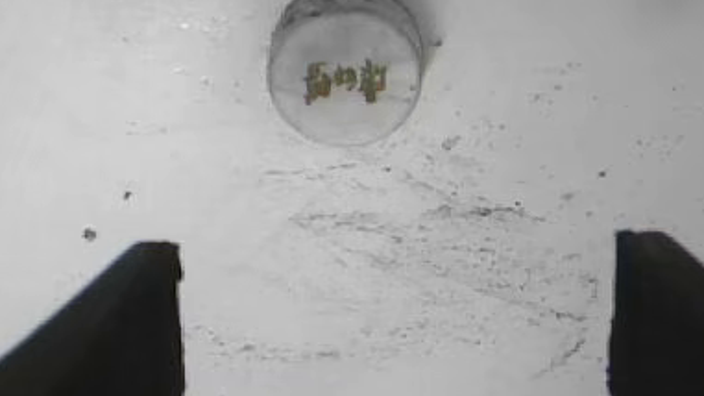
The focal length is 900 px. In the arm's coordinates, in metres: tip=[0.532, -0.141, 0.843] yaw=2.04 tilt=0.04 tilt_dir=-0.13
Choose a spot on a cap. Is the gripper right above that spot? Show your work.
Cap: at (346, 65)
Where the gripper would land: (403, 118)
Gap right in the picture ≈ -0.011 m
Gap up in the picture ≈ 0.011 m
Picture right, in the arm's axes = (cos(yaw), sin(yaw)) = (cos(2.04), sin(2.04)) = (-0.452, 0.892)
Picture up, in the arm's axes = (-sin(yaw), cos(yaw)) = (-0.892, -0.452)
Move = gap right × picture right + gap up × picture up = -0.011 × (-0.452, 0.892) + 0.011 × (-0.892, -0.452) = (-0.005, -0.015) m
Target = tip + move = (0.532, -0.141) + (-0.005, -0.015) = (0.527, -0.156) m
Length of the move = √((-0.005)² + (-0.015)²) = 0.016 m
Lined up (within 0.02 m)? 0.016 < 0.02, so yes
